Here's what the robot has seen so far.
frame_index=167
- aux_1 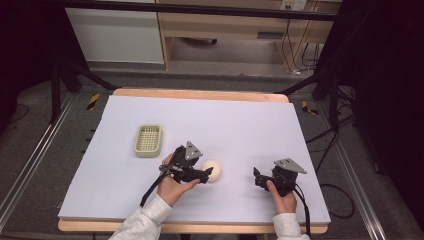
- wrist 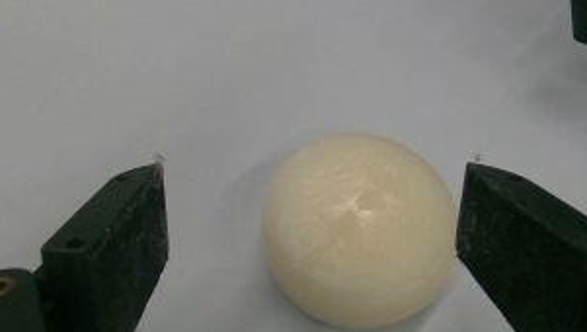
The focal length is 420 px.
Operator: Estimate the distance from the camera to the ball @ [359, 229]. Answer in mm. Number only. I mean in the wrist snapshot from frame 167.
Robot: 136
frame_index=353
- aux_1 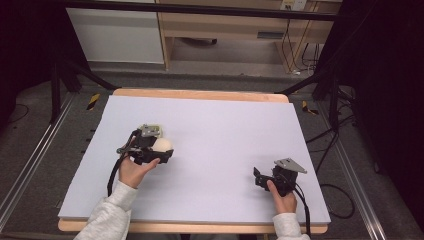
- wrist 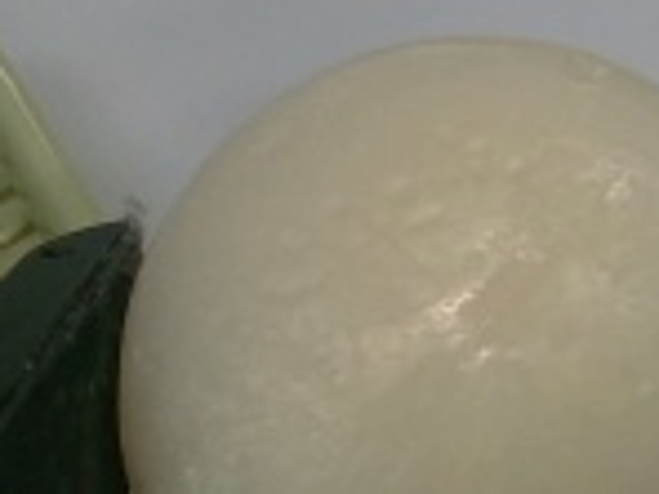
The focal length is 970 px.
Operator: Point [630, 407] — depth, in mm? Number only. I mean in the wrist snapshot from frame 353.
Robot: 72
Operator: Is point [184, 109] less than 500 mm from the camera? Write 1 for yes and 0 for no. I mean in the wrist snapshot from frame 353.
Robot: 1
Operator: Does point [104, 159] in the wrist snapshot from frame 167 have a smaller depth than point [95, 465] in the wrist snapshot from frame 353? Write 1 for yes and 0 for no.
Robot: 0
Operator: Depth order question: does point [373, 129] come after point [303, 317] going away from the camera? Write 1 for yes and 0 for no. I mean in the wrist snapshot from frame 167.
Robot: 1
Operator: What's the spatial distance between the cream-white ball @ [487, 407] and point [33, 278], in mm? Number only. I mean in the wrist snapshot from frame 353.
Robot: 42
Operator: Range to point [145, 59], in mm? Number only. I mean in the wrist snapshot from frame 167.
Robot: 219
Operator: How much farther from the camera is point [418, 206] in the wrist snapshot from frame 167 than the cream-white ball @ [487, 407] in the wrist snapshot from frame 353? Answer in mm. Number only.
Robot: 69
